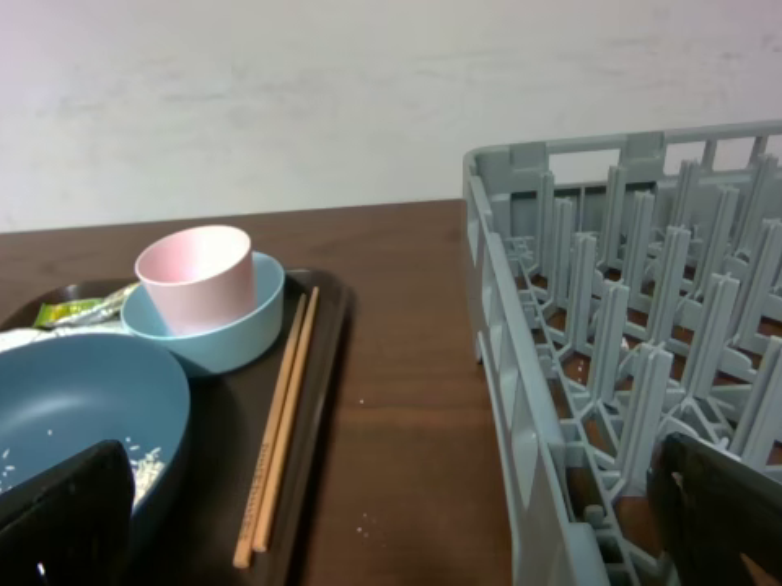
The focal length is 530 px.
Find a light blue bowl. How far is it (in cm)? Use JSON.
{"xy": [212, 352], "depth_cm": 36.1}
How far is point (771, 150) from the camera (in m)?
0.445
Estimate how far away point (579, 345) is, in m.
0.344
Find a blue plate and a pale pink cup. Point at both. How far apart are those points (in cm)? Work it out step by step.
Blue plate: pixel (74, 391), depth ≈ 35.1 cm
Pale pink cup: pixel (212, 287), depth ≈ 33.5 cm
Gap across the image ≈ 12.0 cm
Depth gap = 35.1 − 33.5 = 1.6 cm
Straight-line distance = √(gap across the image² + depth gap²) = √(12.0² + 1.6²) = 12.1 cm
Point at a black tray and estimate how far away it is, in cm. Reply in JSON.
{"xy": [186, 555], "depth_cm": 26.3}
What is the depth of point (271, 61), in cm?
55.0
